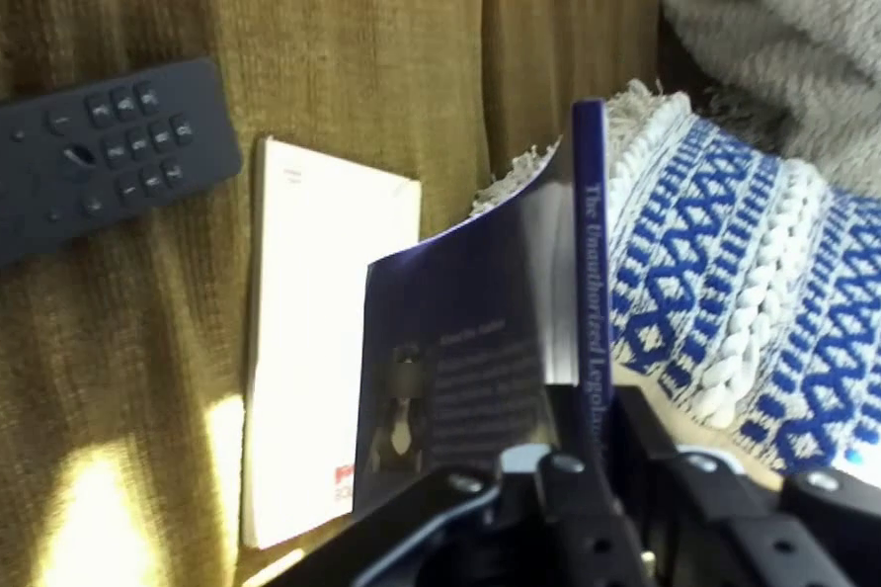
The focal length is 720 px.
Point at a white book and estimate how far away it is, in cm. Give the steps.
Position in the image: (339, 209)
Edge pixels: (322, 523), (339, 159)
Span in pixels = √((339 - 322)² + (523 - 159)²) = 364 px
Real span ≈ 19.0 cm
Depth = focal length × real span / span in pixels = 720 × 19.0 / 364 = 37.6 cm
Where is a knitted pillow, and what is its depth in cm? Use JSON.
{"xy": [827, 332], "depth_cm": 51.2}
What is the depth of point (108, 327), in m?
0.273
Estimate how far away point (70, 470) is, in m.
0.265
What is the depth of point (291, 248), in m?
0.346
